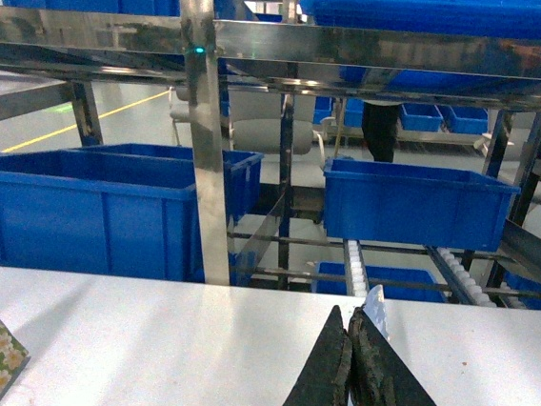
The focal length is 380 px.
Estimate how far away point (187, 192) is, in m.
0.582
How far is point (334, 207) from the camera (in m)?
0.947
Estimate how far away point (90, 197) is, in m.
0.597
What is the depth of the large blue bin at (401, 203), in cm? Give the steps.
Physical size ≈ 44.4 cm
Opposite edges: (325, 197), (505, 212)
Size in pixels = √((505 − 325)² + (212 − 197)²) = 181 px
Depth = focal length × physical size ÷ size in pixels = 380 × 44.4 ÷ 181 = 93.2 cm
